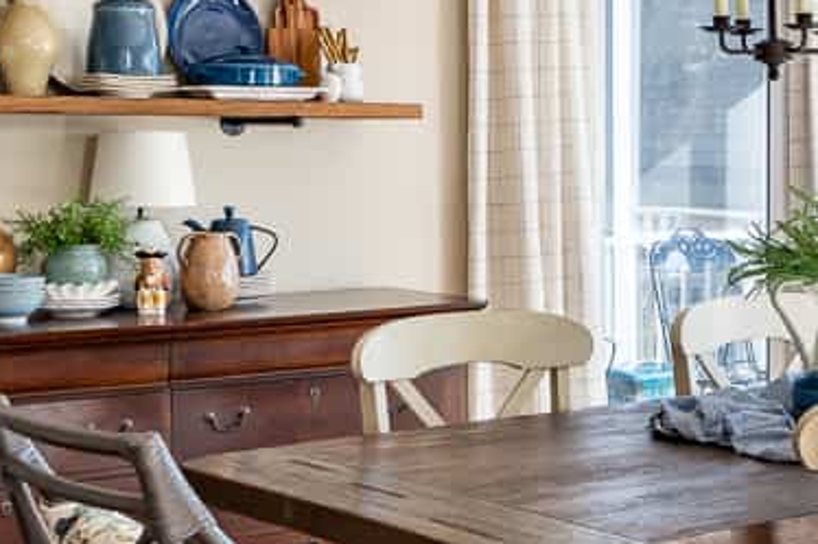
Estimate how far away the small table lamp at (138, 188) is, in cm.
456.6
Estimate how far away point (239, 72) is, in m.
4.680
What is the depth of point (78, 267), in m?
4.324
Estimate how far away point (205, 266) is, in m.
4.504
